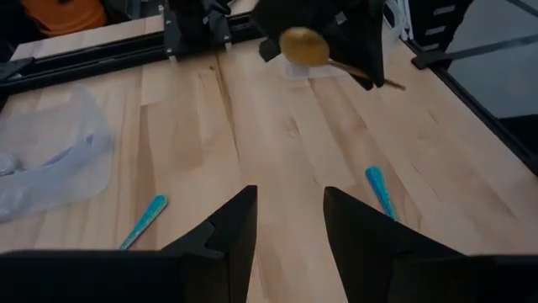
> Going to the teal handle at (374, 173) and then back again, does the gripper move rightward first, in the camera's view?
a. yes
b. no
a
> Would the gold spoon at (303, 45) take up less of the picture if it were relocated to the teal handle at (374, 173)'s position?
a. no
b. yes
b
